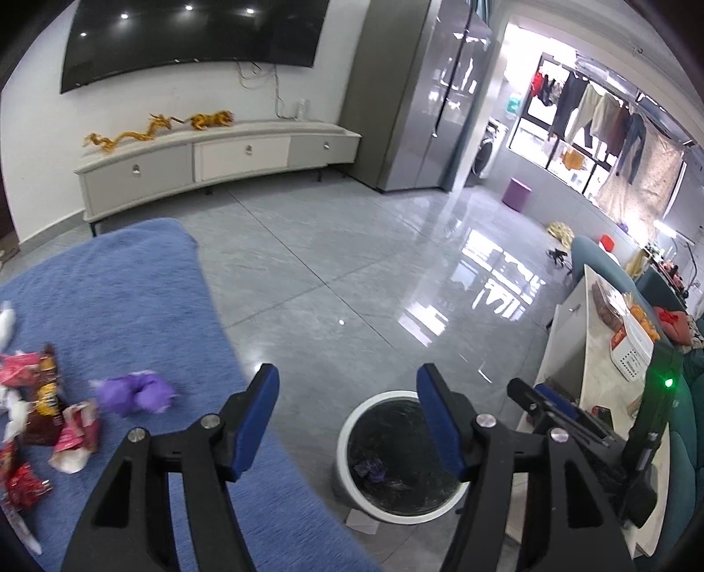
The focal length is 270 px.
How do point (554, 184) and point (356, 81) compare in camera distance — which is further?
point (554, 184)

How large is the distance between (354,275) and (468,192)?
231.7cm

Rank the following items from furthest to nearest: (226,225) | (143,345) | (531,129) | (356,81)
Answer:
(531,129) > (356,81) > (226,225) > (143,345)

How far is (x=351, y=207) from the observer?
1.589 metres

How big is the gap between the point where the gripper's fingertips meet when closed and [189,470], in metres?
0.089

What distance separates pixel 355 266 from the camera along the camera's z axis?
1.152m

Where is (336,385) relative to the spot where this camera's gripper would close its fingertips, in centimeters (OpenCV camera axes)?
(-3.2, 21.6, 60.4)

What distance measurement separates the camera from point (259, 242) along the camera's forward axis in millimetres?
1133

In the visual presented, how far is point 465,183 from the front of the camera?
106.64 inches

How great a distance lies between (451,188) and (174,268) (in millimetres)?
2594

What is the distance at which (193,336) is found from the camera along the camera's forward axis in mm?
230

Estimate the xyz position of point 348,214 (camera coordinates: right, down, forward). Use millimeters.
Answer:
(3, -478, 1516)

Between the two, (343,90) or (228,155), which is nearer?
(228,155)

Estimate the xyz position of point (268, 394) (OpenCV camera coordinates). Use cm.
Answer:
(-3.3, 4.0, 10.2)

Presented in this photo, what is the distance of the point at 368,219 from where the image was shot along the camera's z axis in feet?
4.997

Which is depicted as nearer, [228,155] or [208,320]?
[208,320]

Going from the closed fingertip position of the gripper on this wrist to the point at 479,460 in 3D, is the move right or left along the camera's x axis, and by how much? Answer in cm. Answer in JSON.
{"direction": "right", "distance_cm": 4.0}

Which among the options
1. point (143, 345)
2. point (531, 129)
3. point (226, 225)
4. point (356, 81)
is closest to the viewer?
point (143, 345)

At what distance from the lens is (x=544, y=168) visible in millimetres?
2573

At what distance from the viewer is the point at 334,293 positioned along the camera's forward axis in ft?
3.298

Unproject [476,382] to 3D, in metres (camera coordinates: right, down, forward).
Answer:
(0.452, 0.303, 0.839)

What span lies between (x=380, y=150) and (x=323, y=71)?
0.746 m

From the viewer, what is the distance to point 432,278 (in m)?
1.233

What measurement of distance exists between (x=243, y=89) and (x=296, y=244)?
3.551ft

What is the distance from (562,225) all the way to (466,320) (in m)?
2.922

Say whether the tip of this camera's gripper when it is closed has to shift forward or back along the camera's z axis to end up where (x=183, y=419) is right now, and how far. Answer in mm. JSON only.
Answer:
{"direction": "forward", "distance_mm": 42}
